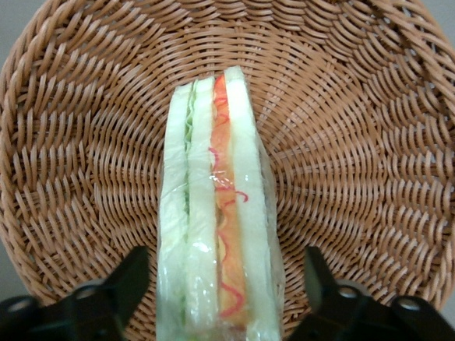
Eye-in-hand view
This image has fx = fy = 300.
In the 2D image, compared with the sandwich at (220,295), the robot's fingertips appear higher.
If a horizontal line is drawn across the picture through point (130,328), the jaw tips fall above it.
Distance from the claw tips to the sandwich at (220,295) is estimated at 4.6 cm.
